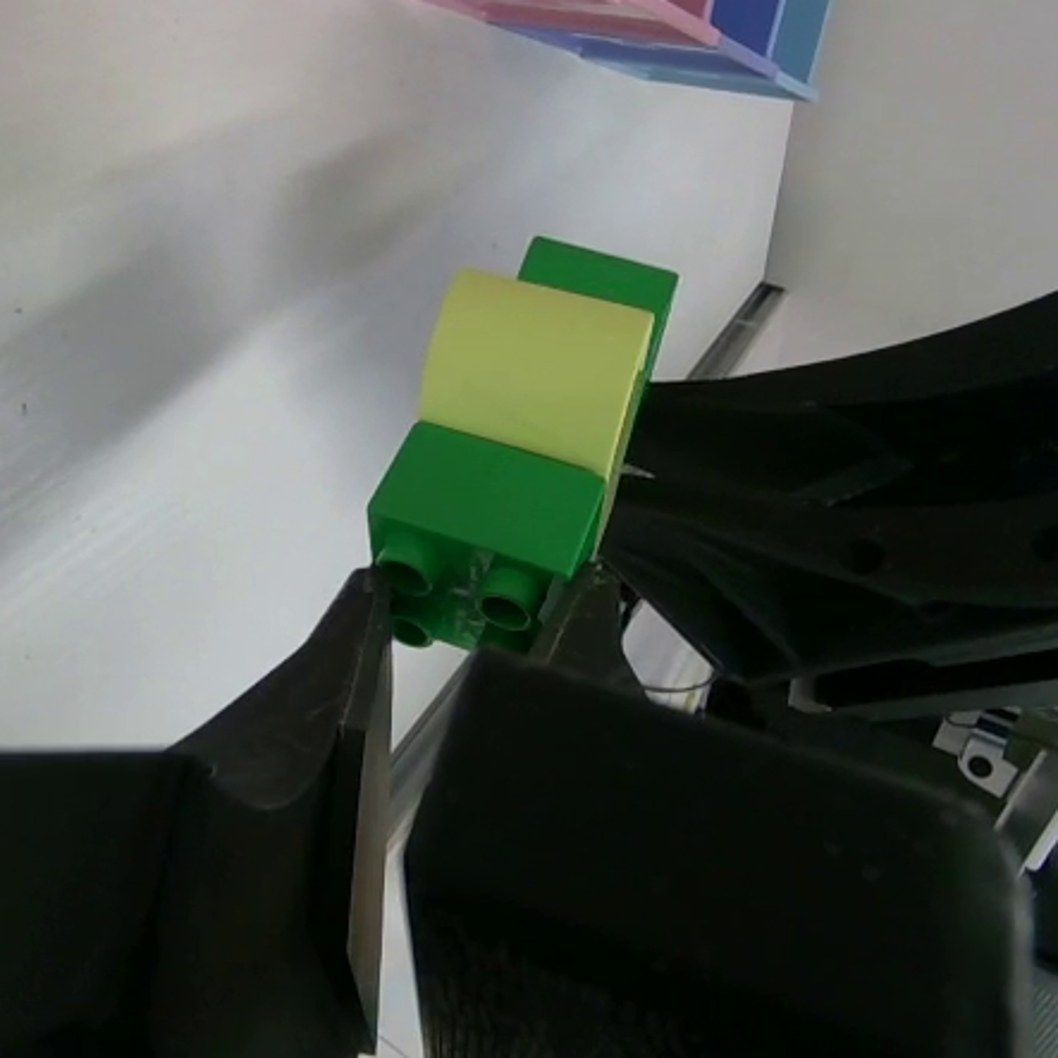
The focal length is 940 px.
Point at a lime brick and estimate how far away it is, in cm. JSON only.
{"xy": [538, 368], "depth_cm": 14.2}
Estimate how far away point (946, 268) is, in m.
0.724
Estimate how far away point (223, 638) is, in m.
0.276
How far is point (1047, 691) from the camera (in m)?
0.181
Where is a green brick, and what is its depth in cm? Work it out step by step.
Pixel: (478, 512)
Edge pixels: (368, 518), (569, 578)
Size in the image = √((569 − 368)² + (578 − 518)²) = 210 px
Real size ≈ 3.1 cm
Distance = focal length × real size ÷ size in the image = 940 × 3.1 ÷ 210 = 13.9 cm
